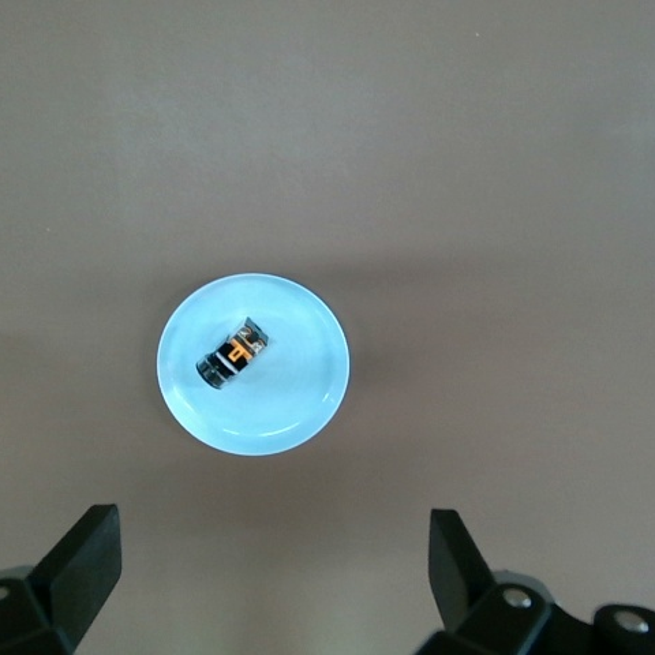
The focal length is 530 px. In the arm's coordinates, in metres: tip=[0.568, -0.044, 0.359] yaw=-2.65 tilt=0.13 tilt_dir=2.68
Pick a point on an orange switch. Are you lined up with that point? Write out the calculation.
Orange switch: pixel (234, 355)
Spot straight below the gripper: (272, 311)
Error right in the image ≈ -0.037 m
Error up in the image ≈ -0.035 m
Image right, in the arm's axes = (cos(yaw), sin(yaw)) = (cos(-2.65), sin(-2.65)) = (-0.882, -0.472)
Image up, in the arm's axes = (-sin(yaw), cos(yaw)) = (0.472, -0.882)
Move = error right × image right + error up × image up = -0.037 × (-0.882, -0.472) + (-0.035) × (0.472, -0.882) = (0.016, 0.048) m
Goal = tip + move = (0.568, -0.044) + (0.016, 0.048) = (0.584, 0.004) m
Distance to move = √(0.016² + 0.048²) = 0.051 m
Lined up (within 0.02 m)? 0.051 ≥ 0.02, so no
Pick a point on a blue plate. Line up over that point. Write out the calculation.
Blue plate: pixel (300, 395)
Spot straight below the gripper: (272, 311)
Error right in the image ≈ 0.026 m
Error up in the image ≈ -0.088 m
Image right, in the arm's axes = (cos(yaw), sin(yaw)) = (cos(-2.65), sin(-2.65)) = (-0.882, -0.472)
Image up, in the arm's axes = (-sin(yaw), cos(yaw)) = (0.472, -0.882)
Move = error right × image right + error up × image up = 0.026 × (-0.882, -0.472) + (-0.088) × (0.472, -0.882) = (-0.064, 0.065) m
Goal = tip + move = (0.568, -0.044) + (-0.064, 0.065) = (0.504, 0.021) m
Distance to move = √((-0.064)² + 0.065²) = 0.091 m
Lined up before moving (within 0.02 m)? 0.091 ≥ 0.02, so no
